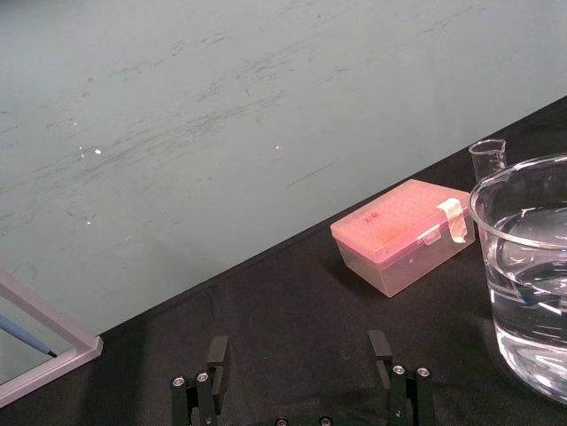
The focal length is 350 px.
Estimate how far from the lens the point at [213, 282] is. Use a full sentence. The camera is separated from the point at [213, 282] by 42.7 cm.
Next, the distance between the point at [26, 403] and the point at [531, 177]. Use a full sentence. The distance separating the point at [26, 403] and the point at [531, 177] is roughly 48.9 cm.
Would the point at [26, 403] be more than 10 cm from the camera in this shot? Yes
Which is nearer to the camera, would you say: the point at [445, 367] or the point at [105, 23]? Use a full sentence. Comparing the point at [445, 367] with the point at [105, 23], the nearer to the camera is the point at [445, 367].
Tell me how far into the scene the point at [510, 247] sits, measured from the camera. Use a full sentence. The distance between the lens and the point at [510, 247] is 16.7 cm.
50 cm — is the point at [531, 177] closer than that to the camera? Yes
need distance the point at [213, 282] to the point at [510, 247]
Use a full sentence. The Euclidean distance from the point at [213, 282] to the point at [510, 247] measures 33.3 cm.
